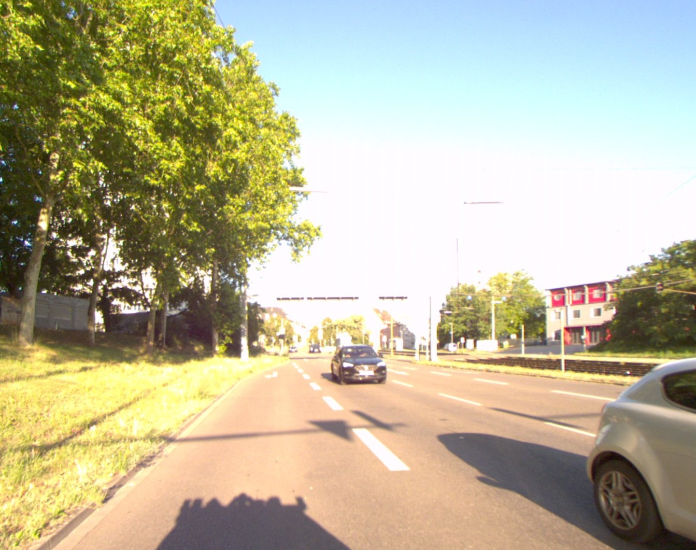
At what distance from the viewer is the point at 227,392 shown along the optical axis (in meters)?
16.7

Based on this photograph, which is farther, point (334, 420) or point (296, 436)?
point (334, 420)

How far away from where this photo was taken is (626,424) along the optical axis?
13.0 ft

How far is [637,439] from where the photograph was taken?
370 centimetres

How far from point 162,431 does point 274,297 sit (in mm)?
31132

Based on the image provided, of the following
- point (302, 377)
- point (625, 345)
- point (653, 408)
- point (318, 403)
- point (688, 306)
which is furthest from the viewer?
point (625, 345)

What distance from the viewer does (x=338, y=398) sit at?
15.1m

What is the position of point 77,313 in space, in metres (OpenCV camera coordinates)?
(-22.29, 3.00, 35.74)

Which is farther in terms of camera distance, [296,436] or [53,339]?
[53,339]

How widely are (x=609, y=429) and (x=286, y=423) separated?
23.8 ft

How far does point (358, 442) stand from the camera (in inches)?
321

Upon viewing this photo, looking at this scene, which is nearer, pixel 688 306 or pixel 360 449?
pixel 360 449

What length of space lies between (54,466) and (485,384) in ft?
54.9

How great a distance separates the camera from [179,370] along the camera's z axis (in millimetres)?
23804

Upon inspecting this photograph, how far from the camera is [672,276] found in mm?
54789

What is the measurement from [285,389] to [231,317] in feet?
59.4

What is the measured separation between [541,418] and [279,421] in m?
5.74

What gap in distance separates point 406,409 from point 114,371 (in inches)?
496

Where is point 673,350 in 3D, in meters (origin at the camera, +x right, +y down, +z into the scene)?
(32.05, 8.09, 52.57)

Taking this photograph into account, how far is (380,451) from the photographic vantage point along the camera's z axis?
7417mm

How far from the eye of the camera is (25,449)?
638cm

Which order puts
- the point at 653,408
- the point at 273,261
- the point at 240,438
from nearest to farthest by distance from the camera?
the point at 653,408 → the point at 240,438 → the point at 273,261

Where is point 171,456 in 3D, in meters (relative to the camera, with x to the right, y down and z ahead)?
(-2.88, 2.91, 6.96)
